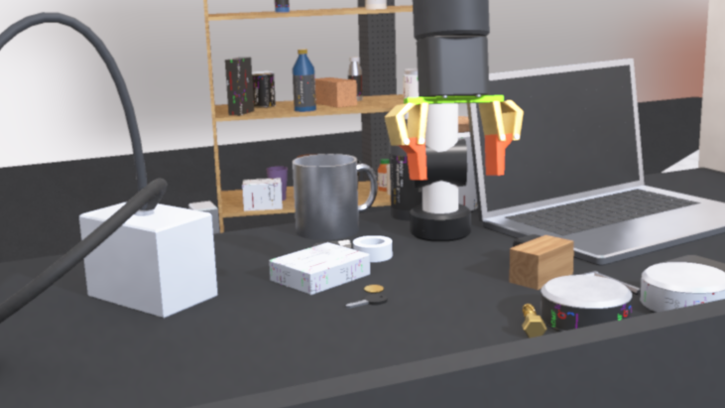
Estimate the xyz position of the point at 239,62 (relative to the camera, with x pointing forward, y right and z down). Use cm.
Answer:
(258.3, -36.6, -42.2)

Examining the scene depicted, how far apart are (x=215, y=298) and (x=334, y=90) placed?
71.15 inches

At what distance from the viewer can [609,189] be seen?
4.326ft

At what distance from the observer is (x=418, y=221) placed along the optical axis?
1.14 metres

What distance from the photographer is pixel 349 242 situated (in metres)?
1.11

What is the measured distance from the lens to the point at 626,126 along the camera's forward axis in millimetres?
1333

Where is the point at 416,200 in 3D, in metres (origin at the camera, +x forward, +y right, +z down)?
(1.235, 0.076, -0.006)

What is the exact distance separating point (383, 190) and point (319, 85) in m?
0.40

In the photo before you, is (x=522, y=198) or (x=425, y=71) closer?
(x=425, y=71)

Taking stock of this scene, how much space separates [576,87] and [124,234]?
2.299 feet

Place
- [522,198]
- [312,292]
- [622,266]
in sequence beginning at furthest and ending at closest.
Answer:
[522,198] > [622,266] > [312,292]

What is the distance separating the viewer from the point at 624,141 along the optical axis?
4.368 feet

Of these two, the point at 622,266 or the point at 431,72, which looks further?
the point at 622,266

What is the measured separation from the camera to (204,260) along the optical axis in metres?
0.94

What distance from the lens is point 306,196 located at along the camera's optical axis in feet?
3.79

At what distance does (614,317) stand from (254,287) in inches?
15.54

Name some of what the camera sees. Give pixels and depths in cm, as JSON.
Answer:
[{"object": "can", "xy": [682, 286], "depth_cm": 85.3}, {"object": "mug", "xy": [329, 196], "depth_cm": 114.8}, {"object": "bolt", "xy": [533, 322], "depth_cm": 82.2}, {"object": "block", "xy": [541, 261], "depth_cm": 95.1}]

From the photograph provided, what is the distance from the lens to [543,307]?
85.2cm
